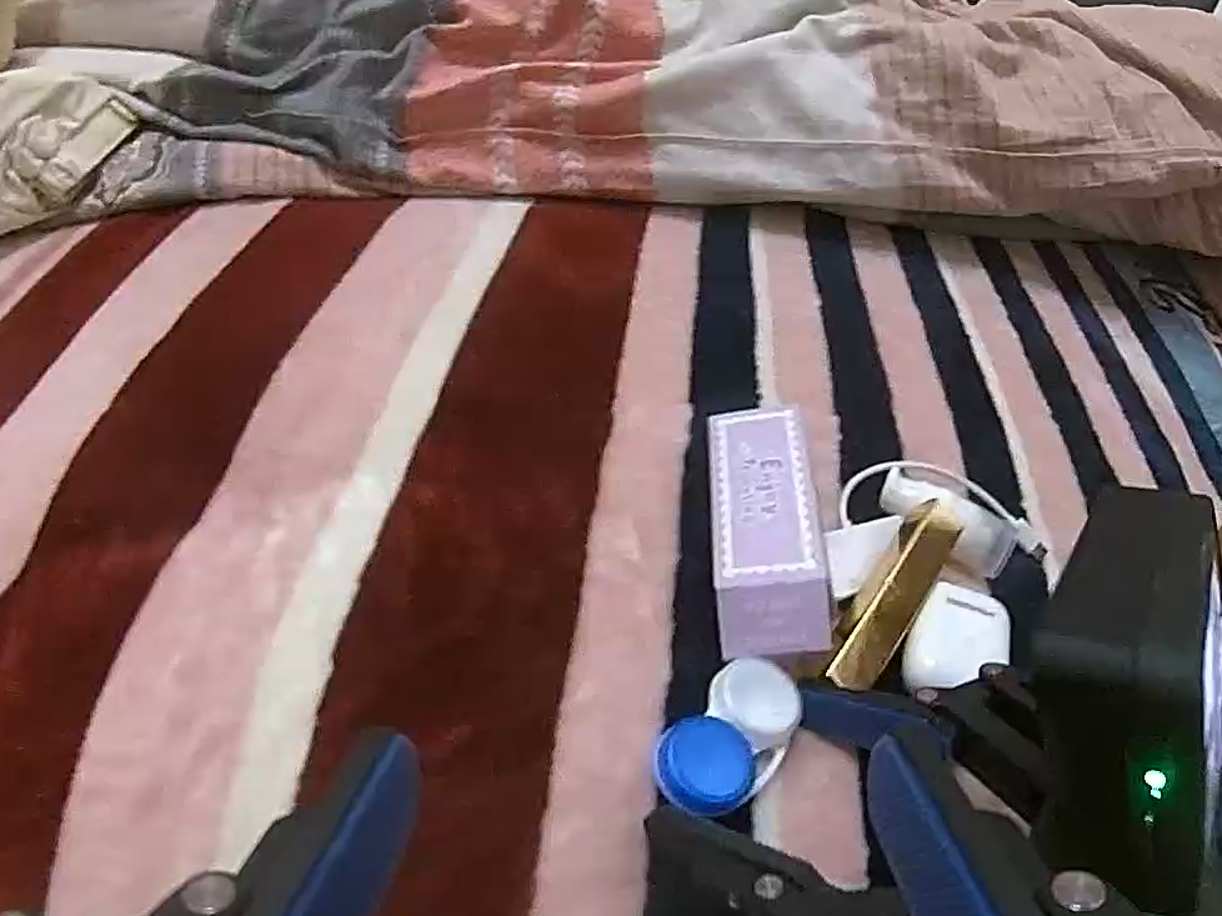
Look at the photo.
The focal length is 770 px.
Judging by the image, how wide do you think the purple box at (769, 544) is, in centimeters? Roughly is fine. About 4 centimeters, judging by the image.
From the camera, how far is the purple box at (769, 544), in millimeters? It's about 254 millimeters away.
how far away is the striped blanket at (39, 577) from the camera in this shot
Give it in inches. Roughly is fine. The camera is 9 inches from the striped blanket at (39, 577).
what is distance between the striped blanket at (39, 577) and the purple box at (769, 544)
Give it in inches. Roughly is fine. I'd say 11 inches.
